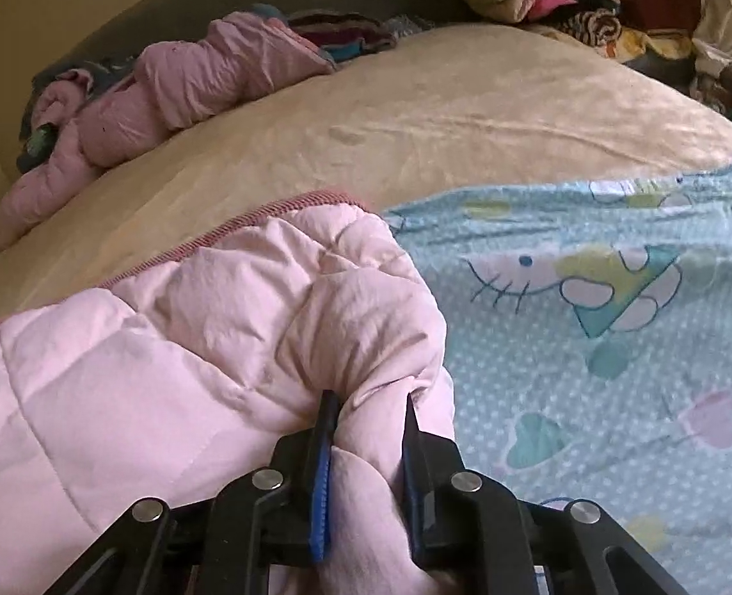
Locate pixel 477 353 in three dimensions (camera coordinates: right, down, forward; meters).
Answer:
(0.048, 0.024, 0.164)

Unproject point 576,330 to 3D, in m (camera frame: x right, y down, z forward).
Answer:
(0.093, 0.014, 0.155)

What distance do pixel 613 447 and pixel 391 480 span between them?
0.09m

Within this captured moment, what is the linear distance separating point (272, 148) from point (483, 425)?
45.8cm

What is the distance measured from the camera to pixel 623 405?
0.12 m

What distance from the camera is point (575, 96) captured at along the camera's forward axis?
37.8cm

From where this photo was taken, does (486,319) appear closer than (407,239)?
Yes

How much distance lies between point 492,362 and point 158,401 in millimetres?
133

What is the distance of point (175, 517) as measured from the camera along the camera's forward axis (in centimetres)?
6.4

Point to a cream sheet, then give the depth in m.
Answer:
[432, 100], 0.471 m

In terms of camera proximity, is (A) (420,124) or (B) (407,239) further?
(A) (420,124)

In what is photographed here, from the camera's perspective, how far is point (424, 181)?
30.1 centimetres

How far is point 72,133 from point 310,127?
38.82 inches

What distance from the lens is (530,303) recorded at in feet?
0.55

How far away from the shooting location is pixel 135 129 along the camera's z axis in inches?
35.35

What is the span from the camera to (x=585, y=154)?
27.3 centimetres

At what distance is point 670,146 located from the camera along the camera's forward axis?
0.25 meters
